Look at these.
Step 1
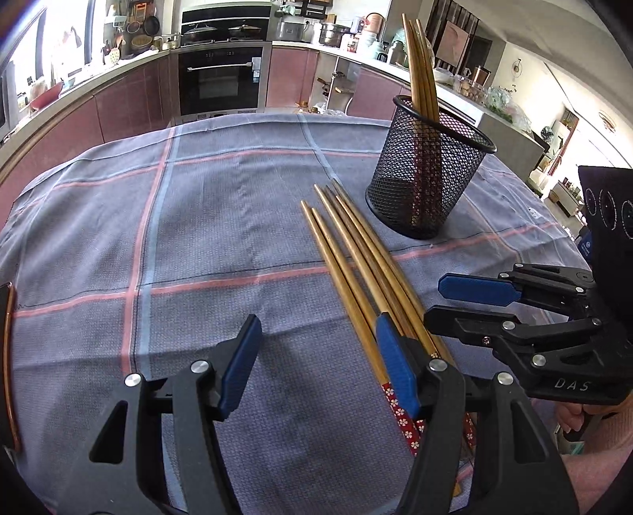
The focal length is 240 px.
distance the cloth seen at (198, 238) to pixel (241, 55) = 228 centimeters
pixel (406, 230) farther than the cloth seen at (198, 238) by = 4 centimeters
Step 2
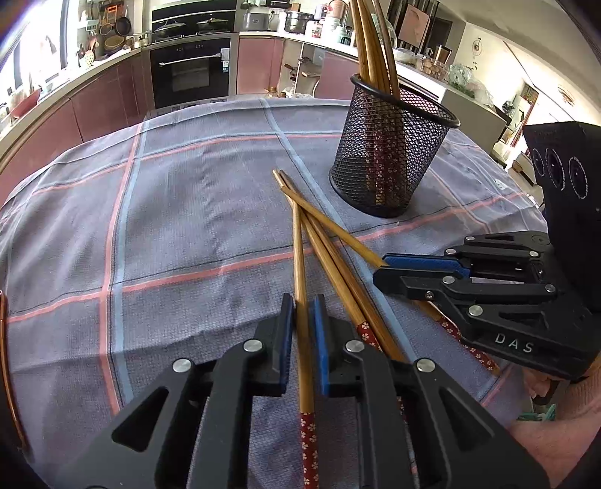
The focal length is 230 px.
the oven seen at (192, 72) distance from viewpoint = 153 centimeters
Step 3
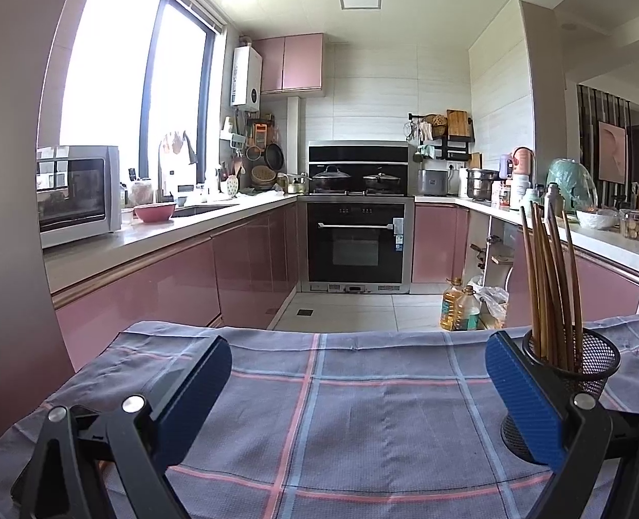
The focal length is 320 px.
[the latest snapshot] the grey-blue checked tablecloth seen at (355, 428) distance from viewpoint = 26 centimeters
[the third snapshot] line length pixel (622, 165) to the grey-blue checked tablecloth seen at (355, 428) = 415 centimeters
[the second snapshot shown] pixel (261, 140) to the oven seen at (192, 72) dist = 221 centimeters
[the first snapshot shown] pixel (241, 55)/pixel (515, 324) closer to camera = pixel (515, 324)
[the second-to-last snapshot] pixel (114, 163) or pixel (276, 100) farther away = pixel (276, 100)
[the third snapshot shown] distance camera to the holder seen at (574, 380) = 15 centimeters
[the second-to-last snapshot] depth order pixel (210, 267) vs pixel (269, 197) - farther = pixel (269, 197)
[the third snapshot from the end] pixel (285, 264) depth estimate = 16 centimeters
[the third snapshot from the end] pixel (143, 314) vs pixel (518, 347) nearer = pixel (518, 347)
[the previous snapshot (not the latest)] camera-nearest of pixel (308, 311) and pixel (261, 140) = pixel (308, 311)
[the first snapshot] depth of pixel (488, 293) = 13 centimeters
